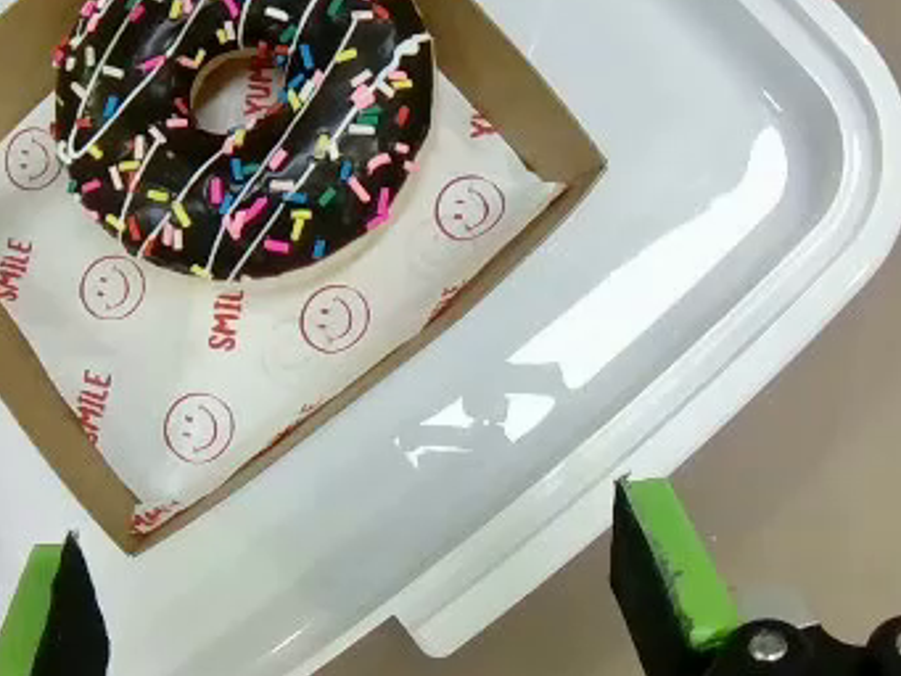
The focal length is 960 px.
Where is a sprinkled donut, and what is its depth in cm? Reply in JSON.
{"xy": [252, 202], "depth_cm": 21.1}
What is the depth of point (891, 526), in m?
0.22
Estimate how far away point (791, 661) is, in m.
0.09
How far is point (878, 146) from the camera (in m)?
0.21
